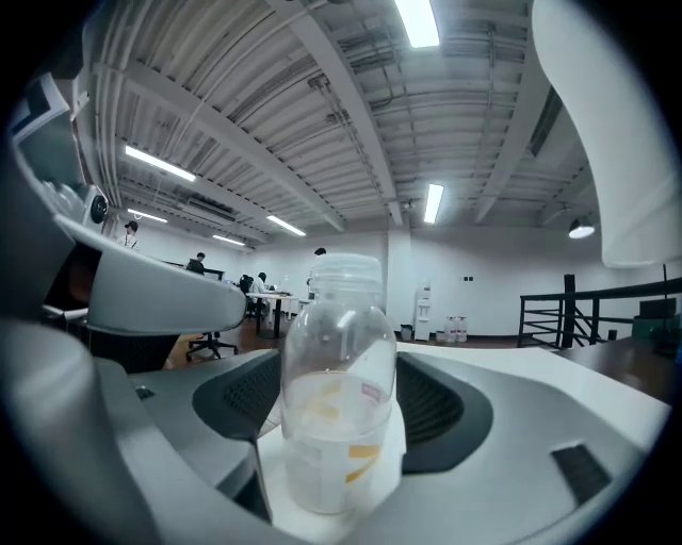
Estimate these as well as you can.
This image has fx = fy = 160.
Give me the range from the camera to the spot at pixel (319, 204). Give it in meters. 3.279 meters.
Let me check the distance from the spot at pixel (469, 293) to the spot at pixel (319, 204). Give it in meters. 3.724 meters.
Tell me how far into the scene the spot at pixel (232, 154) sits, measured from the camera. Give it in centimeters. 196.9 centimeters.
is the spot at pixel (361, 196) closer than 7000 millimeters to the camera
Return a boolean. True
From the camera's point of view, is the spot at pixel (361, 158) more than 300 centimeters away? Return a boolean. False
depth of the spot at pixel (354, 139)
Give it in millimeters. 1799 millimeters.
